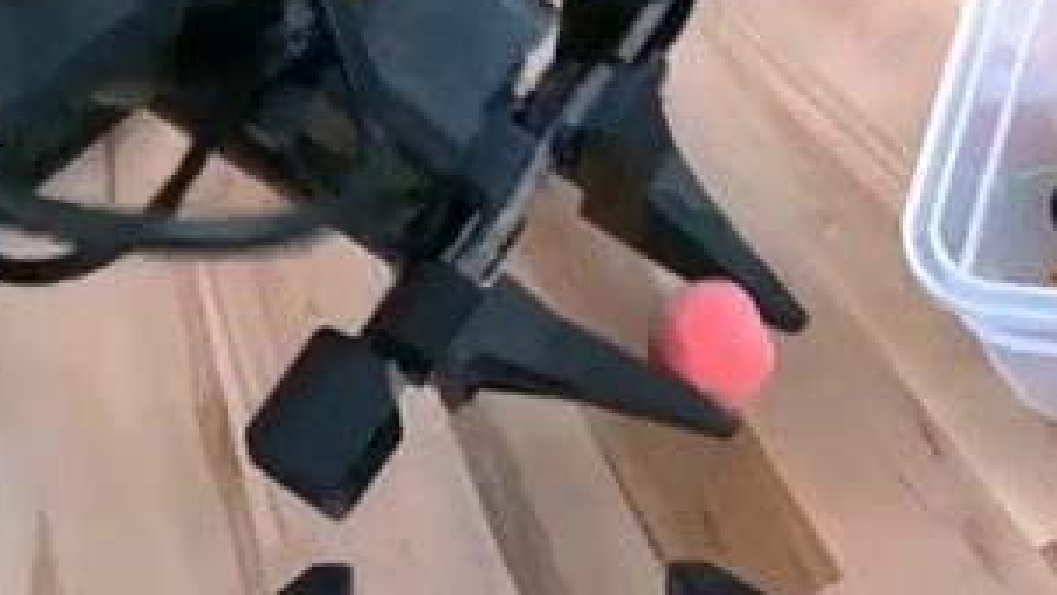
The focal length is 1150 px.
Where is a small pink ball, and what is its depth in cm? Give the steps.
Position in the image: (712, 337)
Endpoints: (666, 304), (772, 372)
Size in the image = √((772 - 666)² + (372 - 304)²) = 126 px
Physical size ≈ 3.1 cm
Distance = focal length · physical size / size in the image = 1150 · 3.1 / 126 = 28.3 cm
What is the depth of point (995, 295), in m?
0.238
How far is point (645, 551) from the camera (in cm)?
34.9
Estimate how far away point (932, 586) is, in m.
0.300
